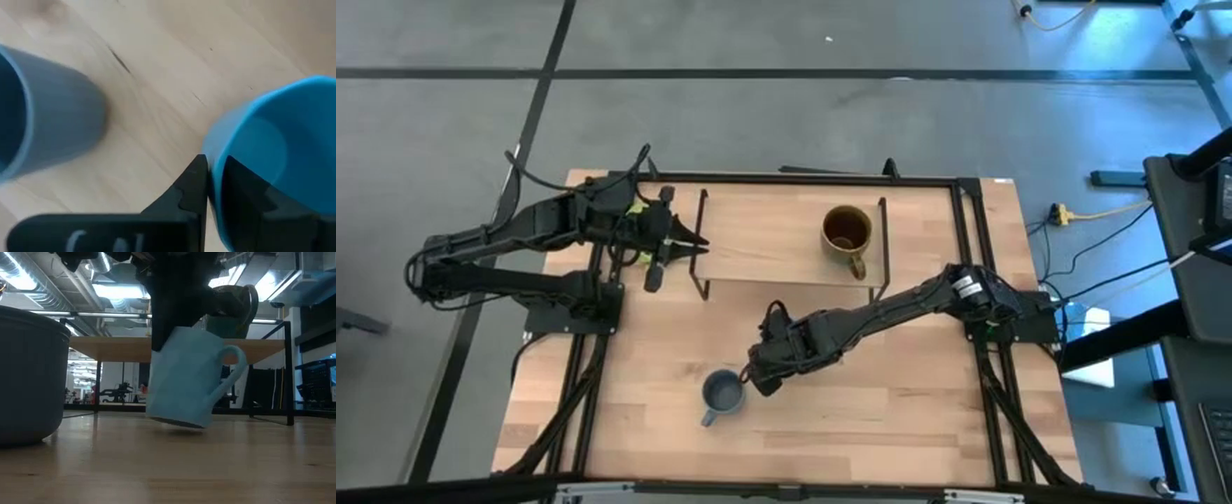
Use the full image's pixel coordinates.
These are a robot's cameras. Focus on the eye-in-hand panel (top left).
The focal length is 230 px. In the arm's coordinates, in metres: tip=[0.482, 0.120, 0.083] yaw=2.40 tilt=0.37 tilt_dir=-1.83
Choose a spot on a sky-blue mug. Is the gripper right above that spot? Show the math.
Sky-blue mug: pixel (315, 154)
Where the gripper would land: (219, 164)
Offset right in the picture: about 0.057 m
Offset up in the picture: about 0.000 m
Picture right, in the arm's axes = (cos(yaw), sin(yaw)) = (cos(2.40), sin(2.40)) = (-0.737, 0.675)
Picture up, in the arm's axes = (-sin(yaw), cos(yaw)) = (-0.675, -0.737)
Move = offset right * picture right + offset up * picture up = 0.057 * (-0.737, 0.675) + 0.000 * (-0.675, -0.737) = (-0.042, 0.038) m
Goal = tip + move = (0.482, 0.120) + (-0.042, 0.038) = (0.440, 0.158) m
Distance to move = sqrt((-0.042)^2 + 0.038^2) = 0.057 m
Lined up (within 0.02 m)? 0.057 >= 0.02, so no
